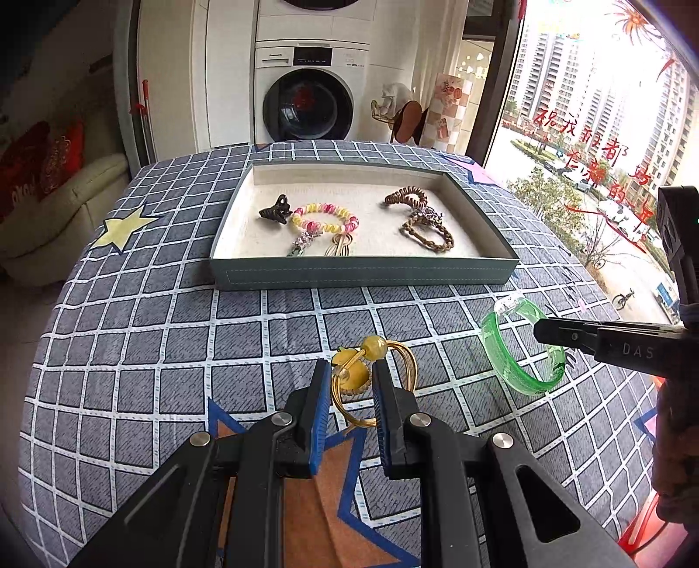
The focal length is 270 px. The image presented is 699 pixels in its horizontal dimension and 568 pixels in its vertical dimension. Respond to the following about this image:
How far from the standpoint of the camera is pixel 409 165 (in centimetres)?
45.9

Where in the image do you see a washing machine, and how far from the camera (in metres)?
(305, 101), 1.067 metres

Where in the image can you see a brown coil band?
(406,198)

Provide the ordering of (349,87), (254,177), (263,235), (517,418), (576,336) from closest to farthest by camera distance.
1. (576,336)
2. (517,418)
3. (263,235)
4. (254,177)
5. (349,87)

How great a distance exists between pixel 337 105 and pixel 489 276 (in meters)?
1.23

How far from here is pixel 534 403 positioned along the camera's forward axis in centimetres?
17.2

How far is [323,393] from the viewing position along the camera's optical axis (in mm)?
93

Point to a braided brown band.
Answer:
(430, 236)

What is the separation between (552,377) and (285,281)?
21.8 centimetres

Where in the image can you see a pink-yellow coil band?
(325, 218)

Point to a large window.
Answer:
(602, 109)

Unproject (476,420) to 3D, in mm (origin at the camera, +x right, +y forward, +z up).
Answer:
(88, 162, -86)

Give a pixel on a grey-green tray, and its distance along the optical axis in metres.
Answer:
(362, 272), 0.220 metres

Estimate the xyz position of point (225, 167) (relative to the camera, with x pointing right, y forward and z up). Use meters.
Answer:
(-0.220, 0.391, 0.228)

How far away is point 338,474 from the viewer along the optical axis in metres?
0.13

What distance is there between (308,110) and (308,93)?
0.10 metres

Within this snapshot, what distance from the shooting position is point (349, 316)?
0.691 feet

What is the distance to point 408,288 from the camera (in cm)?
24.1

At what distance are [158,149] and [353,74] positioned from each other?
3.399 feet

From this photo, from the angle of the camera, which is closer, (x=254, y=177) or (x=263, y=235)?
(x=263, y=235)

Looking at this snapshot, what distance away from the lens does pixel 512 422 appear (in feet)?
0.53

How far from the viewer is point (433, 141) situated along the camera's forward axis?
103.0 cm

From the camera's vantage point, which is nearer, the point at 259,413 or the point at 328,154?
the point at 259,413
